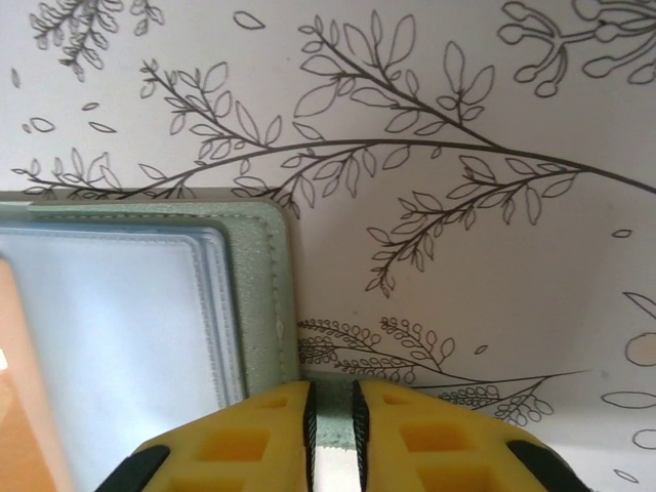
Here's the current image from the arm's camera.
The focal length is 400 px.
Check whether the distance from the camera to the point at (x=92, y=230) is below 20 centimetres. Yes
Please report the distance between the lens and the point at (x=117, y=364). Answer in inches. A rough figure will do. ~4 inches
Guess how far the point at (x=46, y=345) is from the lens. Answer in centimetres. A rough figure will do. ~10 centimetres
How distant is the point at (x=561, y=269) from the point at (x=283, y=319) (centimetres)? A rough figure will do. ~6 centimetres
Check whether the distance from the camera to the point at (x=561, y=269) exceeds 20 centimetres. No
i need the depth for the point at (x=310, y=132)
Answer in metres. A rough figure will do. ~0.07 metres
